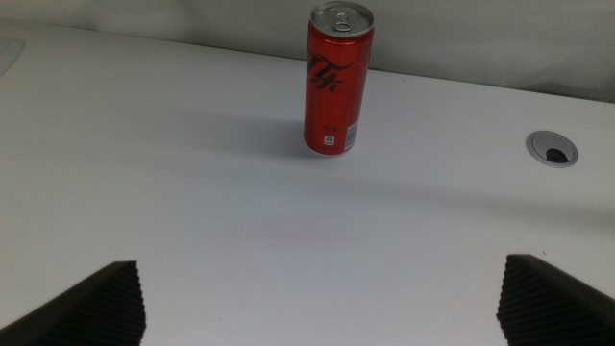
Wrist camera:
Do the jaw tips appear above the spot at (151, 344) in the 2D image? Yes
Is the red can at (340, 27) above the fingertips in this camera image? Yes
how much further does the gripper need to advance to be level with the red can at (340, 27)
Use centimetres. Approx. 28 cm
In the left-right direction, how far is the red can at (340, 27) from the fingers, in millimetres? 21 mm right
